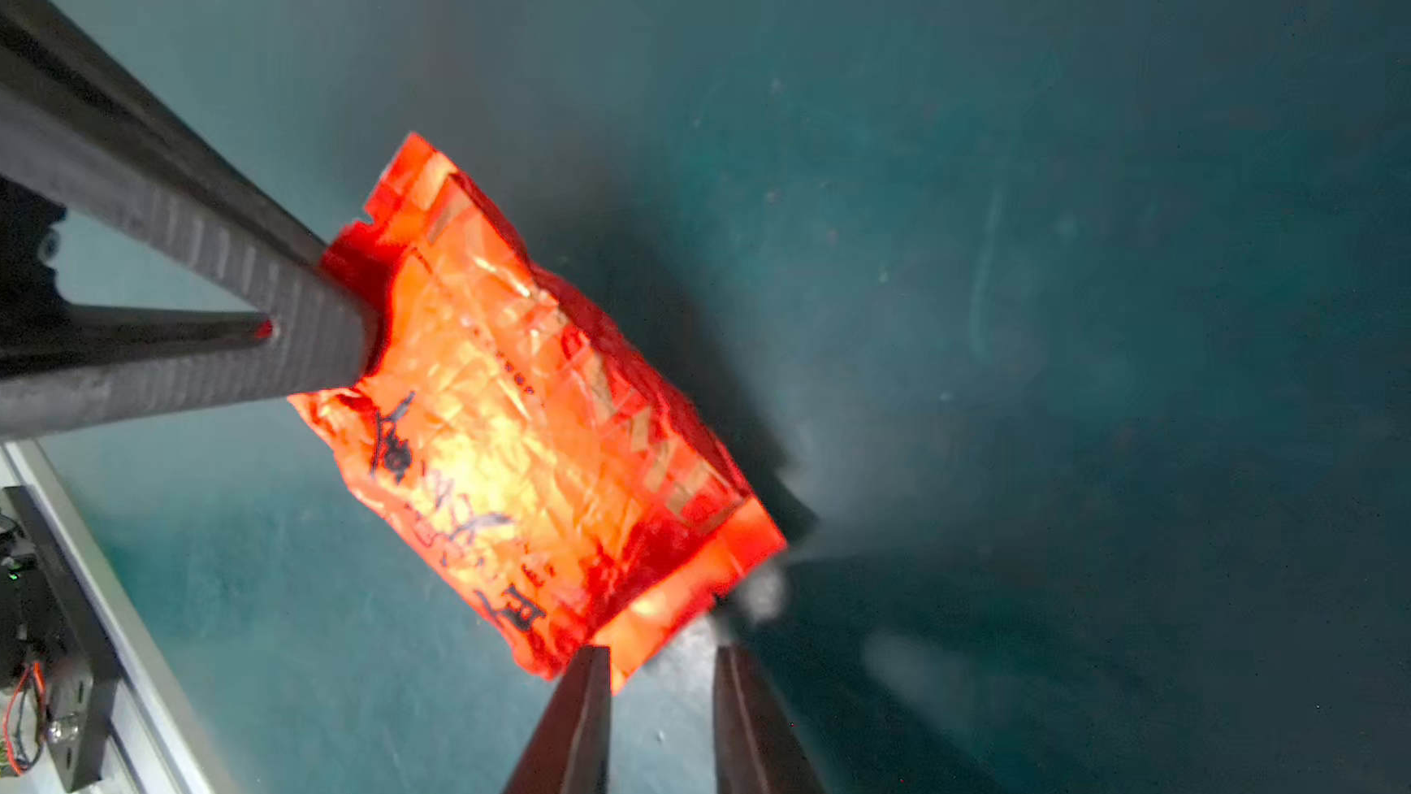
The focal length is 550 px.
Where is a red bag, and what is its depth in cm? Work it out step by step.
Position in the image: (514, 439)
Opposite edges: (329, 250), (689, 619)
Size in the image = √((689 - 329)² + (619 - 250)²) = 516 px
True size ≈ 8.9 cm
Distance from the camera = focal length × true size / size in the image = 550 × 8.9 / 516 = 9.5 cm
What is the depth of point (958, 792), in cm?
9.1
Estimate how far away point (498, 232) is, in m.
0.094
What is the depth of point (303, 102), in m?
0.212
